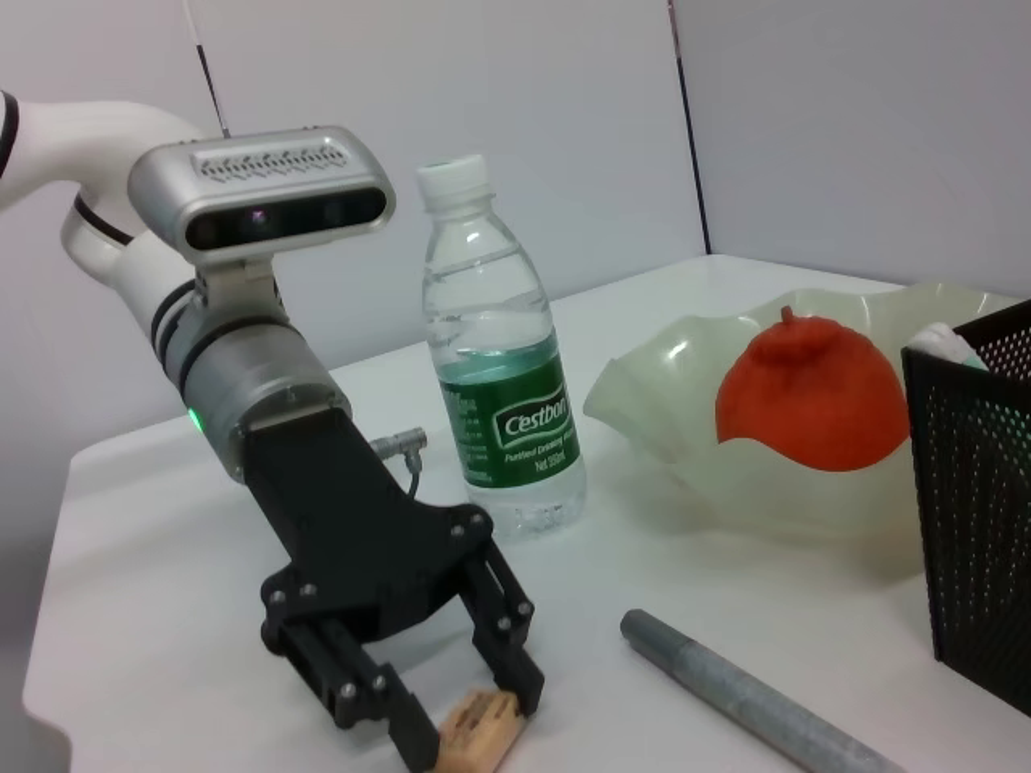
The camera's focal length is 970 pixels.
Query: If the robot collected items in top-down order as shown in the photo, which of the bottle at (485, 301) or the eraser would be collected earlier?
Result: the bottle
Query: With pixel rows counted downward from the top edge, which has the smaller row number, the eraser or the bottle at (485, 301)?
Result: the bottle
